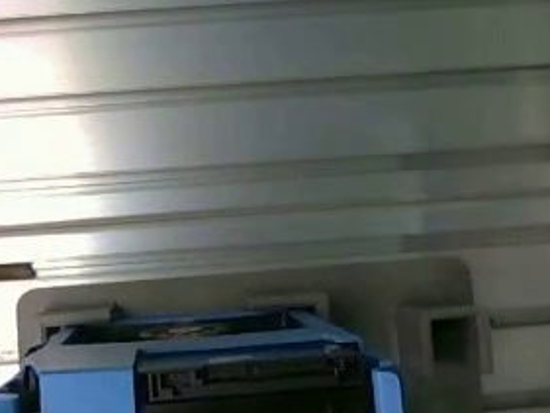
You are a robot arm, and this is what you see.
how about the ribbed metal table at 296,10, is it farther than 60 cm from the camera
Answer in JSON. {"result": false}
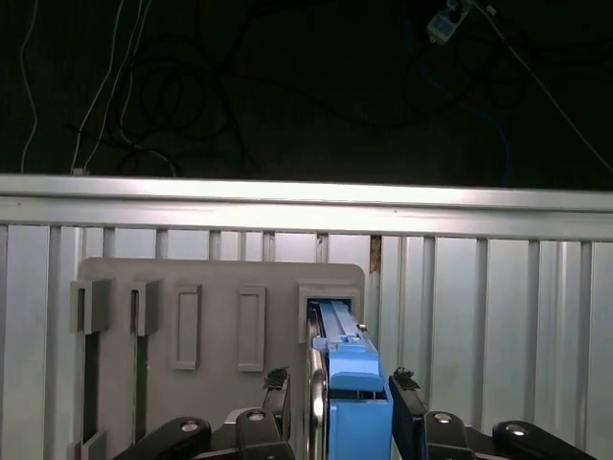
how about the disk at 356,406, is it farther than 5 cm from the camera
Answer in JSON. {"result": true}
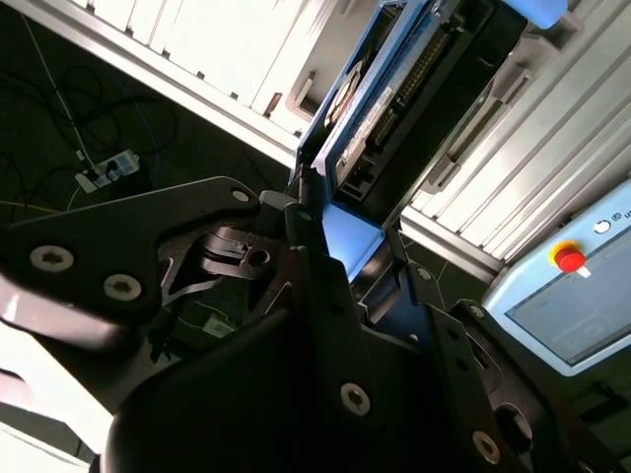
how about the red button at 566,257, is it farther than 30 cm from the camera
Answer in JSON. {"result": true}
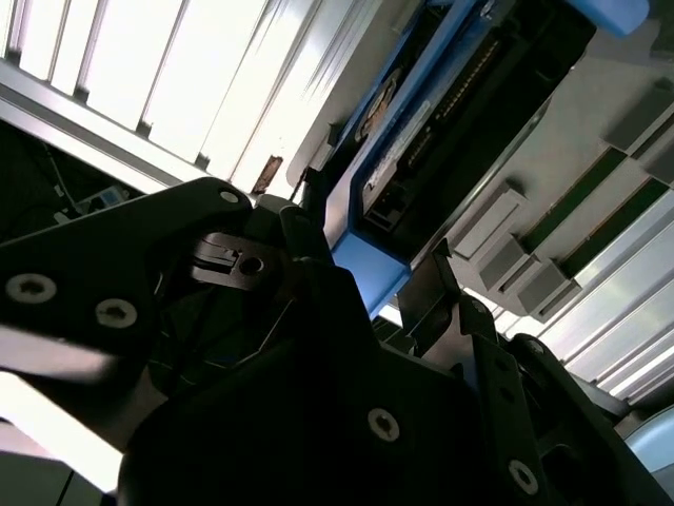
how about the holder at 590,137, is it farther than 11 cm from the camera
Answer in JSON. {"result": true}
